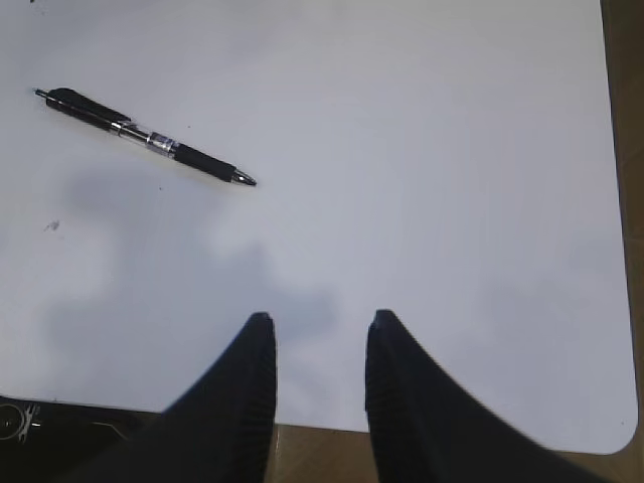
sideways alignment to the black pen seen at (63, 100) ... 15.4 cm left
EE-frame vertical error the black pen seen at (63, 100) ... 1.5 cm up
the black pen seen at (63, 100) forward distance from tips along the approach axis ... 21.6 cm
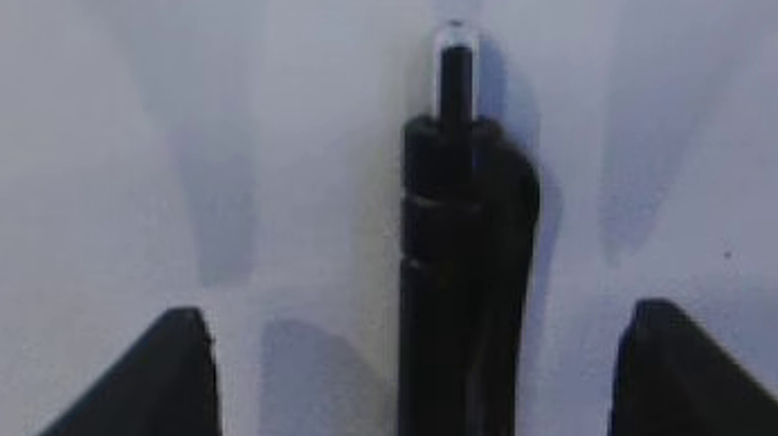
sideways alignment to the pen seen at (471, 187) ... 0.7 cm right
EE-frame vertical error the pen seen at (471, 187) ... 1.4 cm up
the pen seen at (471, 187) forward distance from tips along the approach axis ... 0.8 cm
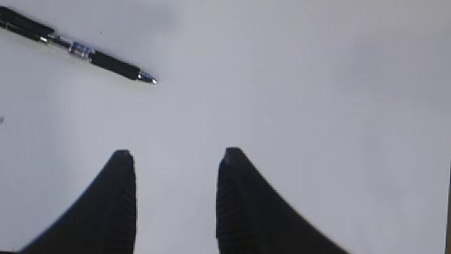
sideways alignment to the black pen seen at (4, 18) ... 12.5 cm left
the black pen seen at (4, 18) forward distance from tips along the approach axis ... 22.6 cm
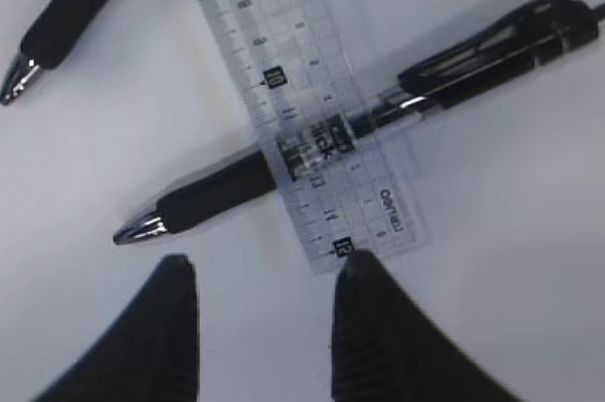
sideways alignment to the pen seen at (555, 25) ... 7.6 cm right
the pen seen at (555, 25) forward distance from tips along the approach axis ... 7.4 cm
